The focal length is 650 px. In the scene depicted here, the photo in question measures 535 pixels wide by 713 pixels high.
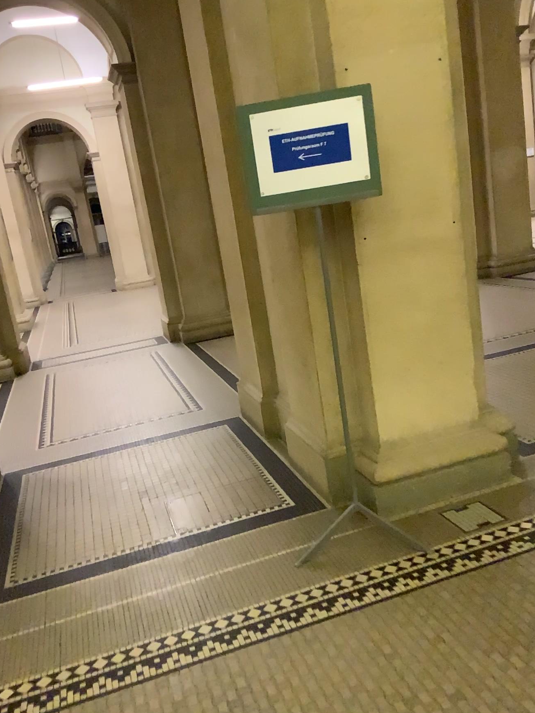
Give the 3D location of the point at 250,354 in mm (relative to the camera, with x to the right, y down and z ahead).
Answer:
(-113, -11, 4332)

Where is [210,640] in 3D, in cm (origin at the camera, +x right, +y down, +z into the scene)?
(-20, 99, 228)

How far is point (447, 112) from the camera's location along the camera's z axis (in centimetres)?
281

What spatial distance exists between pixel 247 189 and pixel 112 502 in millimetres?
1860

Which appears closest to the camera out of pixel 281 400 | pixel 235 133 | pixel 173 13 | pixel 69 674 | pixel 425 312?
pixel 69 674

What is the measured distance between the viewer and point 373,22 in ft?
8.70

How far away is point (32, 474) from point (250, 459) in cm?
142

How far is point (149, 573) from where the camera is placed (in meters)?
2.77

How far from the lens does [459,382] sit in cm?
308

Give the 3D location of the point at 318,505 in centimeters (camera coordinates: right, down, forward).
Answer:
(25, 73, 323)

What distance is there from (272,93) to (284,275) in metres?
0.85

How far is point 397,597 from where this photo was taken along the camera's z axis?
2.36m

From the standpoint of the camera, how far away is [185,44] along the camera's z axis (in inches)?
167

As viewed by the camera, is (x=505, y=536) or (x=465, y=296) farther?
(x=465, y=296)

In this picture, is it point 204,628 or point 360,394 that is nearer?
point 204,628

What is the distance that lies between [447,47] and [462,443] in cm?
176

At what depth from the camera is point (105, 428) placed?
485 cm

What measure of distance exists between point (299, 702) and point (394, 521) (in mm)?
1102

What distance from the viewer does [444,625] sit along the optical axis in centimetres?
217

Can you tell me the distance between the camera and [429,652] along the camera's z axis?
205 cm

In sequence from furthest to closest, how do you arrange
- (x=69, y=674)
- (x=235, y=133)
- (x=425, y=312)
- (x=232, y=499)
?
(x=235, y=133)
(x=232, y=499)
(x=425, y=312)
(x=69, y=674)

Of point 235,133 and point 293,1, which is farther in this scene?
point 235,133

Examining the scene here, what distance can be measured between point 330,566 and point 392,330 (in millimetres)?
1053
